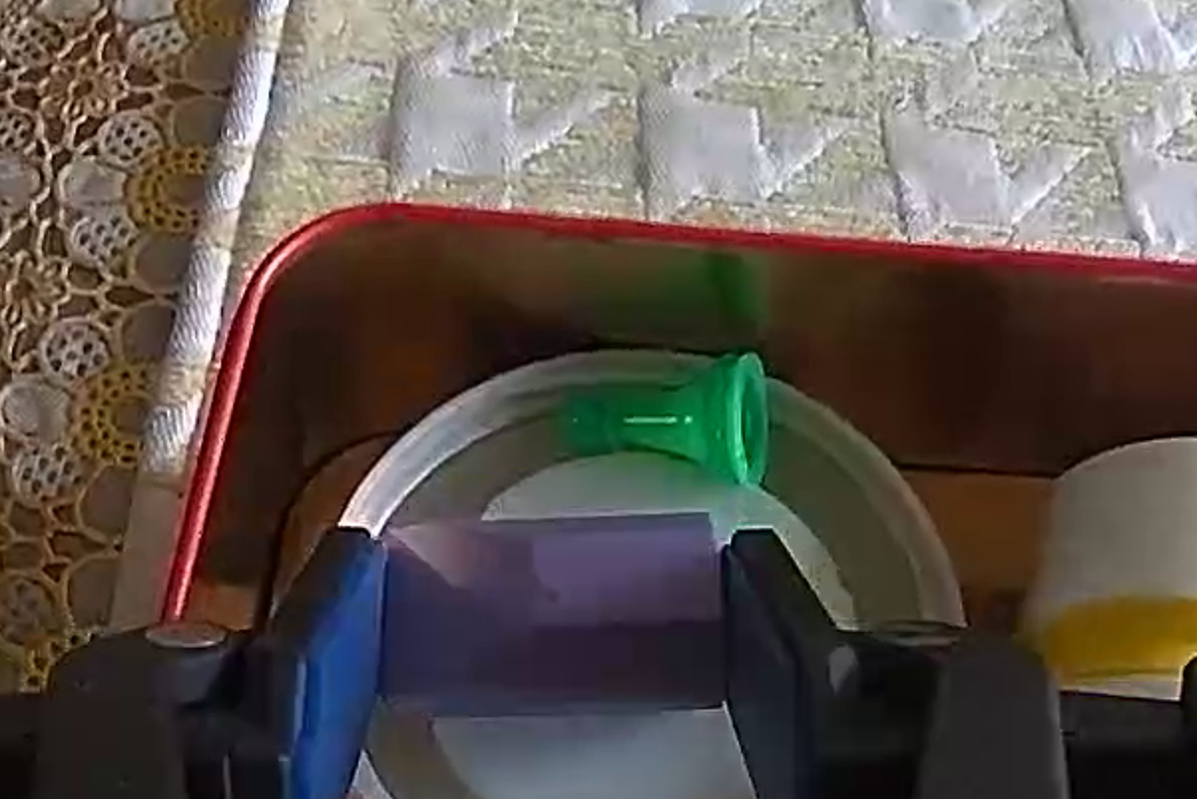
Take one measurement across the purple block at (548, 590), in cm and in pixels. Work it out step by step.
Actual size: about 1.9 cm
Opposite edges: (546, 520), (552, 713)
Size in pixels = sqrt((552 - 546)^2 + (713 - 520)^2) = 193 px
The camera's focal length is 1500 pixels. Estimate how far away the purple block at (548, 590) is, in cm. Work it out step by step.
Distance from the camera = focal length * actual size / size in pixels = 1500 * 1.9 / 193 = 14.8 cm
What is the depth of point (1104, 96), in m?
0.268
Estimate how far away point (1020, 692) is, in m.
0.088
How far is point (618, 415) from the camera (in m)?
0.181
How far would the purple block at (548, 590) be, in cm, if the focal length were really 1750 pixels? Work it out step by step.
Distance from the camera = focal length * actual size / size in pixels = 1750 * 1.9 / 193 = 17.2 cm
